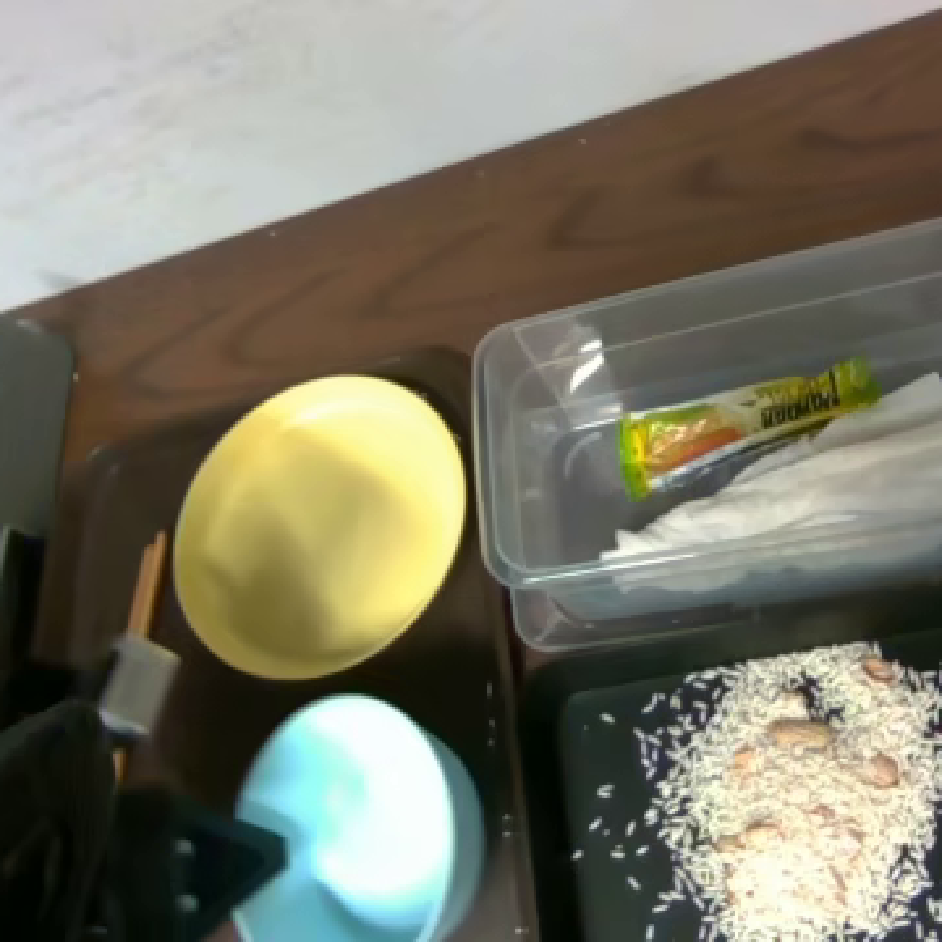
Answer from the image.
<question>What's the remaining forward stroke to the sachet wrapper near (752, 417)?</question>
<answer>About 33.0cm.</answer>
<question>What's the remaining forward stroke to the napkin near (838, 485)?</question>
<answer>About 29.7cm.</answer>
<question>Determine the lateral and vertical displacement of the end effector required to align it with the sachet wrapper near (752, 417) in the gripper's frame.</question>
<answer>Go 11.6cm right and 8.4cm down.</answer>
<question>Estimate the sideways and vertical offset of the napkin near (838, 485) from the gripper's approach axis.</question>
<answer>You'd move 15.2cm right and 10.6cm down.</answer>
